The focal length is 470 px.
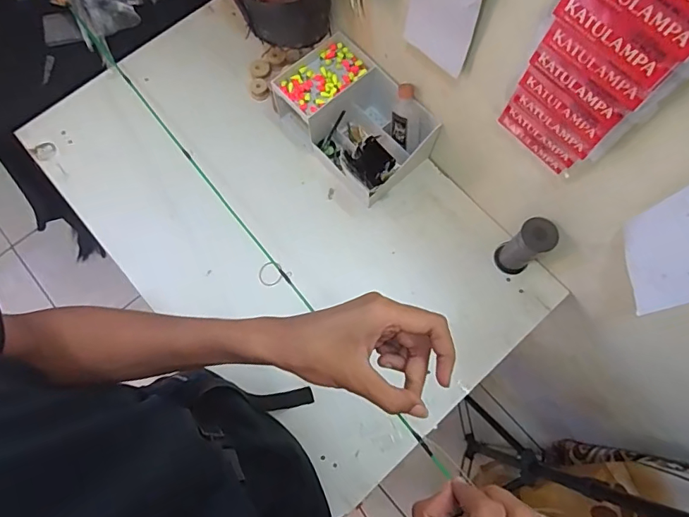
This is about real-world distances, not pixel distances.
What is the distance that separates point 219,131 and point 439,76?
398 mm

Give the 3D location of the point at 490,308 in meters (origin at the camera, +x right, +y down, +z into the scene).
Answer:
(0.222, 0.076, 0.716)

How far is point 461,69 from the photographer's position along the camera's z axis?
56.8 cm

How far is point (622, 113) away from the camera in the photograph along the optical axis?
0.41m

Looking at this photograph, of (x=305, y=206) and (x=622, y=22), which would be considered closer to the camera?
(x=622, y=22)

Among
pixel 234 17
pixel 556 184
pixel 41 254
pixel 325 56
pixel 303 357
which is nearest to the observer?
pixel 303 357

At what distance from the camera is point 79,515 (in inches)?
9.70

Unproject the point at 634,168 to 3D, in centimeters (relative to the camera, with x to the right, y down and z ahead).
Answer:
(30.2, -9.4, 49.2)

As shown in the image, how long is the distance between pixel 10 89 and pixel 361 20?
0.62m

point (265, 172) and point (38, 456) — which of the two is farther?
point (265, 172)

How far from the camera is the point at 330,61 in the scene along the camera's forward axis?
74.1cm

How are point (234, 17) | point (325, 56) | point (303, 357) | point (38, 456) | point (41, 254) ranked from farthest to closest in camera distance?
1. point (41, 254)
2. point (234, 17)
3. point (325, 56)
4. point (303, 357)
5. point (38, 456)

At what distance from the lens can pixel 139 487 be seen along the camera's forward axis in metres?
0.29

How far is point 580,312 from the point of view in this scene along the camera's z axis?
0.74 meters

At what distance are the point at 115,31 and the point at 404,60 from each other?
1.791 feet

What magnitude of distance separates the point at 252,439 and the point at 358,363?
21.5 centimetres

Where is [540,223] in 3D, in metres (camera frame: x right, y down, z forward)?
(0.266, -0.048, 0.638)

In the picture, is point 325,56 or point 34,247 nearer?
point 325,56

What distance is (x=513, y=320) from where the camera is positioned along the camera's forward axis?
0.71m

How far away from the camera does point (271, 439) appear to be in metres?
0.51

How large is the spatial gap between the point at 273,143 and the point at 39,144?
396 mm

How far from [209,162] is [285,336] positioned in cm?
55.5

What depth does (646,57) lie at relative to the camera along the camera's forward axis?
13.99 inches
